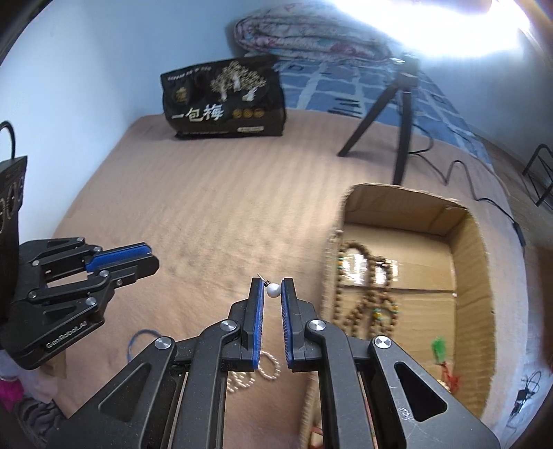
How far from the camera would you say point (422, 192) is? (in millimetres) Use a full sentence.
The distance between the lens and point (422, 192) is 183 millimetres.
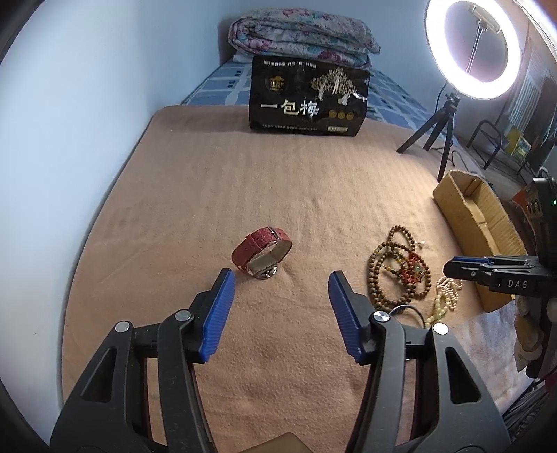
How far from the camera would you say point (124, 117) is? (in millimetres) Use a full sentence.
The distance between the lens and point (124, 117) is 297 millimetres.
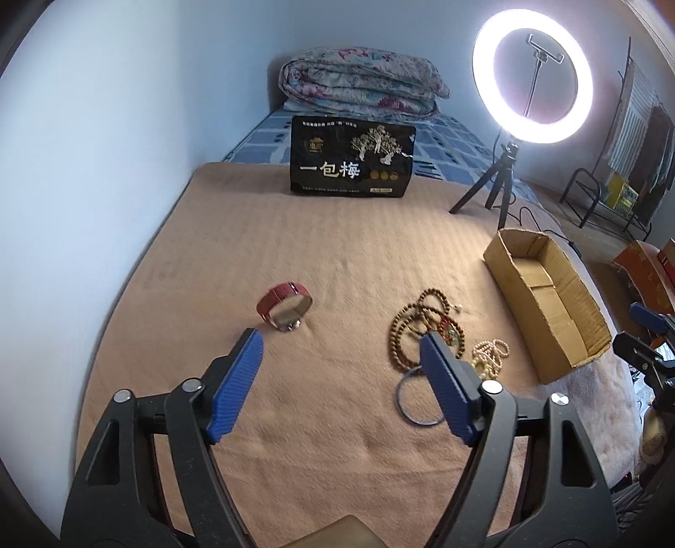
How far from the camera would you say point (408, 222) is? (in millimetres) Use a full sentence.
The distance between the lens and point (408, 222) is 466 millimetres.
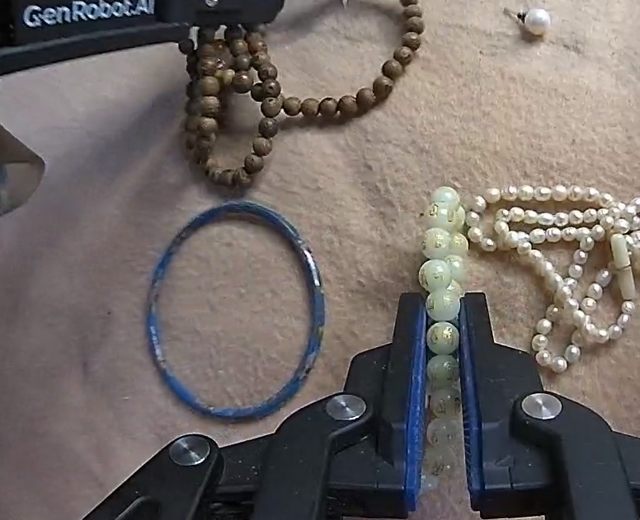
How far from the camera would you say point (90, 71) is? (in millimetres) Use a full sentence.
The distance between the lens and point (90, 71) is 234 millimetres.
